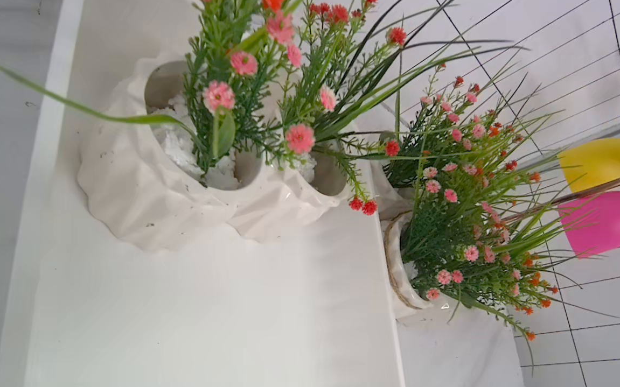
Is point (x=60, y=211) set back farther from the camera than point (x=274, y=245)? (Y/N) N
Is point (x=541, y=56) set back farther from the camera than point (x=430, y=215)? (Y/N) Y
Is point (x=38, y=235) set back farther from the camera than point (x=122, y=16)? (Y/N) N
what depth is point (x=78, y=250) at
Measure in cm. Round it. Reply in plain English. Its depth is about 20 cm.
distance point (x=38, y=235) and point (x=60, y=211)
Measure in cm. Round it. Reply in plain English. Approximately 8 cm.
